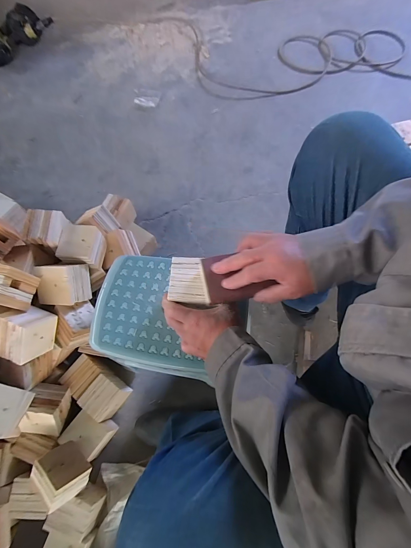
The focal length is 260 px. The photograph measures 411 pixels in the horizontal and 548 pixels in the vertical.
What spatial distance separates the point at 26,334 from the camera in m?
0.566

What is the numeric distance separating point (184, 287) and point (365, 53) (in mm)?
1527

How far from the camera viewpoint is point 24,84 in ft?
4.350

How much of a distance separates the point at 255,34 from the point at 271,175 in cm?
79.8

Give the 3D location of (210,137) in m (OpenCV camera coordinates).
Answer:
(0.023, -0.555, 1.156)

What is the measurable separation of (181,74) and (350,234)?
4.414 feet

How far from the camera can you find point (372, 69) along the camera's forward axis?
1.253m

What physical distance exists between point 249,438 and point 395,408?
15.8 cm

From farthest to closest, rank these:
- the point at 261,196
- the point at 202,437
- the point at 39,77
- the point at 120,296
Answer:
the point at 39,77
the point at 261,196
the point at 120,296
the point at 202,437

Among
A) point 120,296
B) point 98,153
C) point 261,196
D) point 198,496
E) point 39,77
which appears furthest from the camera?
point 39,77

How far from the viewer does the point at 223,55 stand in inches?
53.22

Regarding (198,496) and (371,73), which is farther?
(371,73)

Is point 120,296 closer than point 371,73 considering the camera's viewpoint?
Yes

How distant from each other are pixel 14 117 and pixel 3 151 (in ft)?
0.675

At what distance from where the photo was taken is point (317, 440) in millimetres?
228

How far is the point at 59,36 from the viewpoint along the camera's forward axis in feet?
4.706

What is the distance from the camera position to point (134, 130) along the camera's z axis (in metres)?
1.201

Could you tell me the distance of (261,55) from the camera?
1337 mm

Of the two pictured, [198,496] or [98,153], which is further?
[98,153]

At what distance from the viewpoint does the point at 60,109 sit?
1251 mm

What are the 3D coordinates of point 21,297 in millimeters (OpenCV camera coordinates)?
(-411, 58, 592)

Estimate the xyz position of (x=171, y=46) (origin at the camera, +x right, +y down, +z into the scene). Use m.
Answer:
(-0.162, -1.083, 1.377)

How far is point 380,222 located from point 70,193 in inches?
40.98
